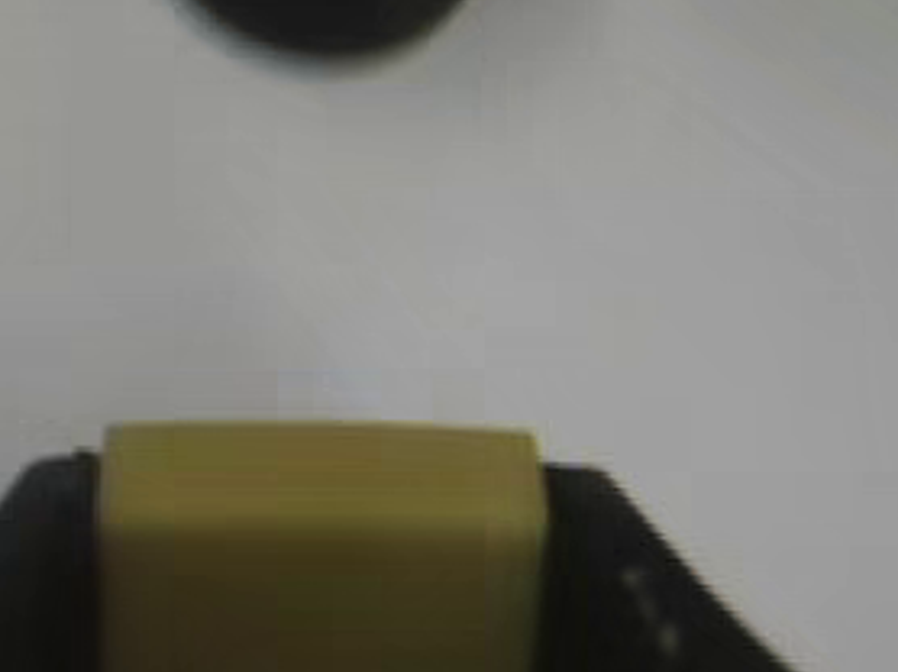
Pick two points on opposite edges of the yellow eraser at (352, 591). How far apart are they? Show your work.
True span ≈ 2.9 cm
Edge pixels: (102, 587), (538, 595)
Span in pixels = √((538 − 102)² + (595 − 587)²) = 436 px
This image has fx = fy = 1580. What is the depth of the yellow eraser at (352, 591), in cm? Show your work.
Distance = focal length × true span / span in pixels = 1580 × 2.9 / 436 = 10.5 cm
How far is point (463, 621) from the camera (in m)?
0.11
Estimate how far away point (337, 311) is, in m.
0.30
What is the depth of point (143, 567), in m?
0.10
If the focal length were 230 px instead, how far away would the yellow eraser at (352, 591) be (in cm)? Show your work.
Distance = focal length × true span / span in pixels = 230 × 2.9 / 436 = 1.5 cm
